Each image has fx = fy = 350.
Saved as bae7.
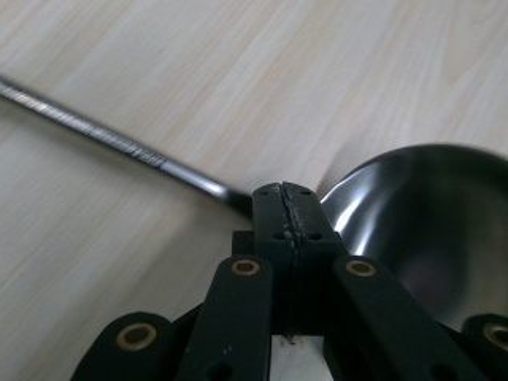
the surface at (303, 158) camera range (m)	0.127
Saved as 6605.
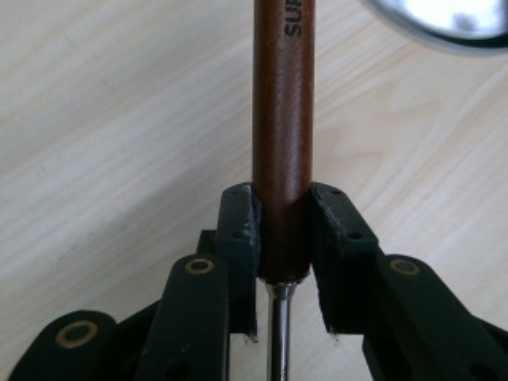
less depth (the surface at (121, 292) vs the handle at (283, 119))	handle at (283, 119)
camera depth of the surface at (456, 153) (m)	0.162
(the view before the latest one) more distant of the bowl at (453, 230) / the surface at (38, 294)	bowl at (453, 230)
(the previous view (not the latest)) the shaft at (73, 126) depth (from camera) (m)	0.107
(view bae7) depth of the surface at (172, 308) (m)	0.106
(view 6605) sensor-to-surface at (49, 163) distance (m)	0.136
